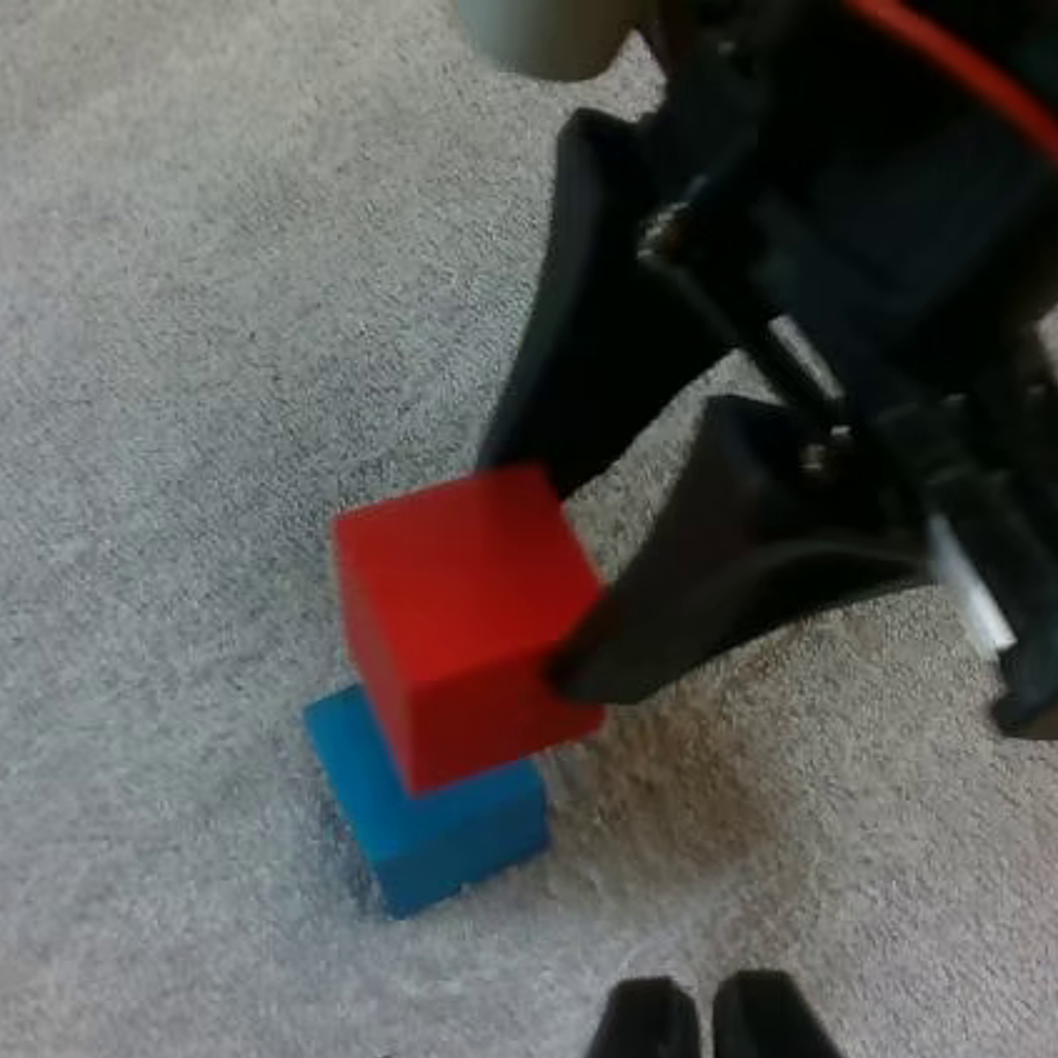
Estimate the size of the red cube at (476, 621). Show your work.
Real size ~ 5.2 cm
Opposite edges: (426, 487), (526, 754)
Apparent size = sqrt((526 - 426)**2 + (754 - 487)**2) = 285 px
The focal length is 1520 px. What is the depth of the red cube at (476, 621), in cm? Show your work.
Depth = focal length * real size / apparent size = 1520 * 5.2 / 285 = 27.7 cm
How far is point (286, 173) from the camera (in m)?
0.45
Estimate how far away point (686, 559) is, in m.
0.22
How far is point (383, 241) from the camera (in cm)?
43.8
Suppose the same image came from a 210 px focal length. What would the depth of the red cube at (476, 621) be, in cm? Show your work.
Depth = focal length * real size / apparent size = 210 * 5.2 / 285 = 3.8 cm
